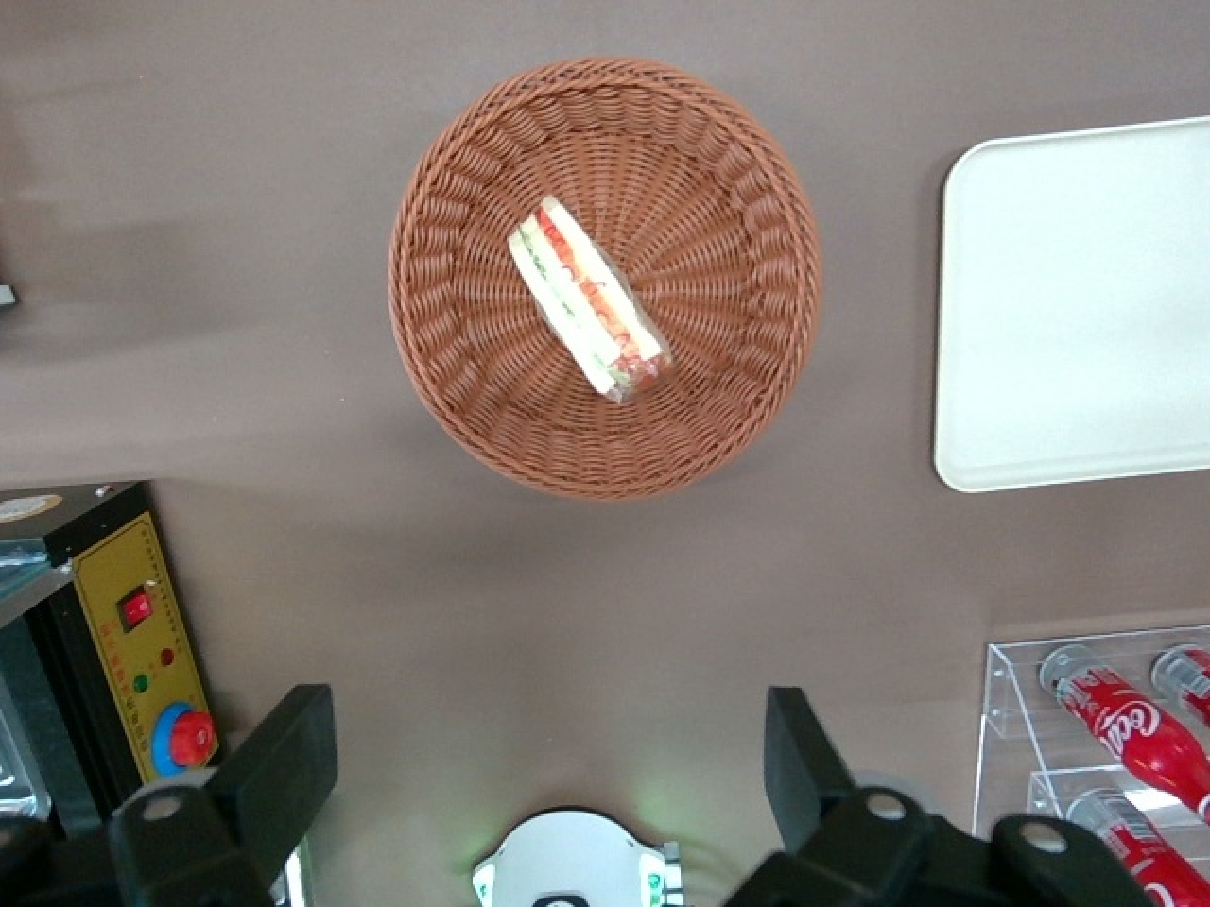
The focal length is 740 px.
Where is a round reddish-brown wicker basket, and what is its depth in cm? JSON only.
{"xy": [454, 378], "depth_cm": 53.7}
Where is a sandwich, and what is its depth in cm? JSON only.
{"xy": [588, 303], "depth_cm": 45.7}
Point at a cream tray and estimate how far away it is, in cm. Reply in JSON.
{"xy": [1076, 303], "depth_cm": 55.7}
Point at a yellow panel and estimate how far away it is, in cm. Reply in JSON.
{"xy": [140, 643], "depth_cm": 56.4}
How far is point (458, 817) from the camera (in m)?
0.70
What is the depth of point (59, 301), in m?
0.55
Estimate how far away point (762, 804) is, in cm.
70.2
